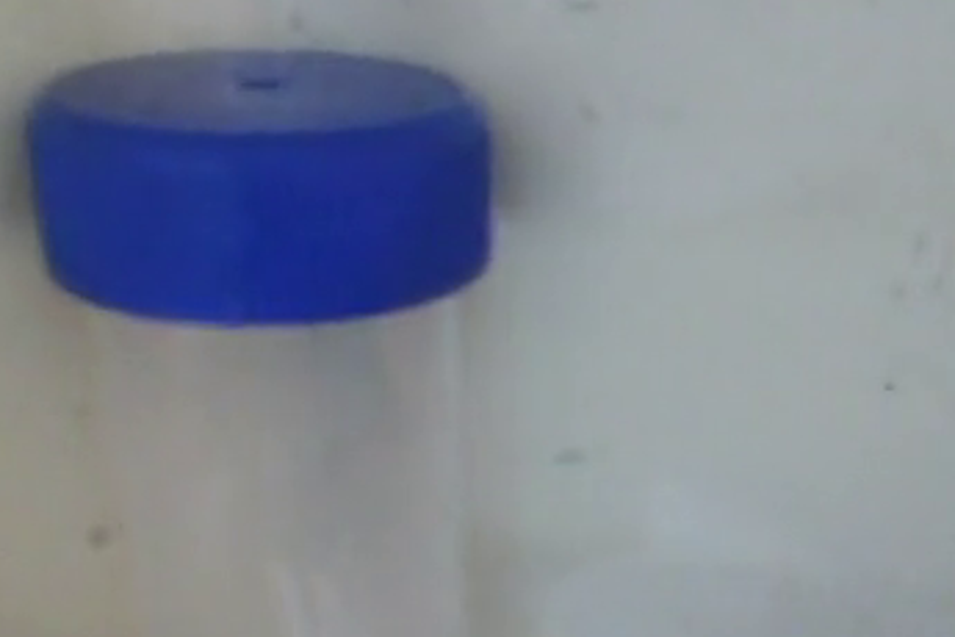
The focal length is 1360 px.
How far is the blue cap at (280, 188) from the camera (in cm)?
9.0
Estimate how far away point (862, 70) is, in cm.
9.8
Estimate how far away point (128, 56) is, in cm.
11.0
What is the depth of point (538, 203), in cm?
10.8
